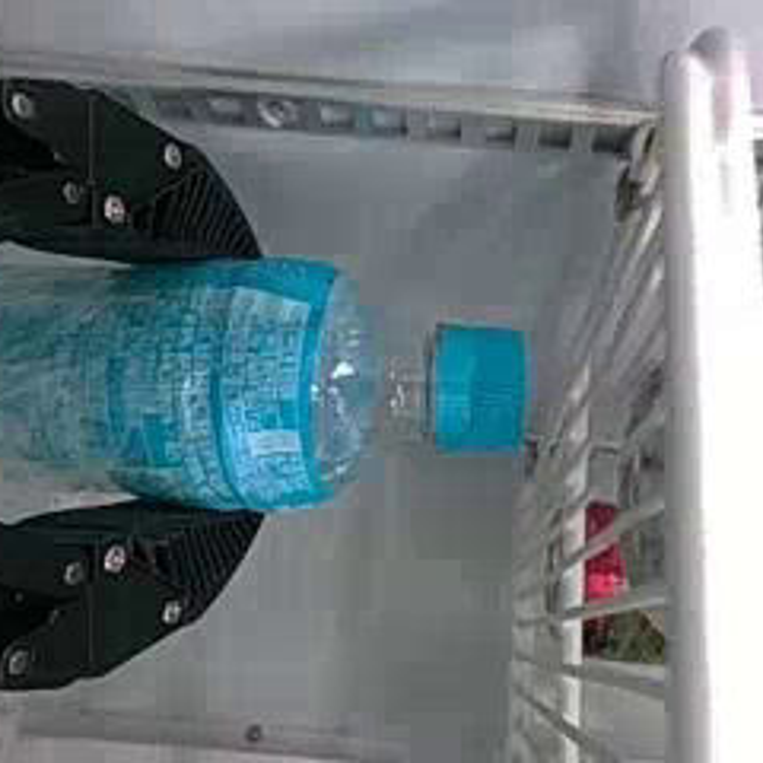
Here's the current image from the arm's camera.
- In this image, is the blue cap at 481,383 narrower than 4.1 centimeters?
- Yes
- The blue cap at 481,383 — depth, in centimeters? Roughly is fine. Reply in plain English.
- The depth of the blue cap at 481,383 is 17 centimeters.
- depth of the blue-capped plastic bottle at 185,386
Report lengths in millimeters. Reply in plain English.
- The distance between the lens and the blue-capped plastic bottle at 185,386 is 146 millimeters.
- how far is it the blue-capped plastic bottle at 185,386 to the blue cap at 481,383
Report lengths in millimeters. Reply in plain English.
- The estimated distance from the blue cap at 481,383 to the blue-capped plastic bottle at 185,386 is 66 millimeters.
